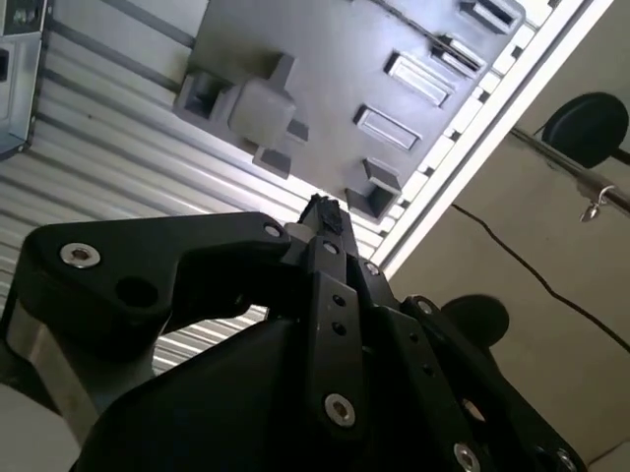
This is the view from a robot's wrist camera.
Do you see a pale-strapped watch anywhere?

Nope

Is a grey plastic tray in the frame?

Yep

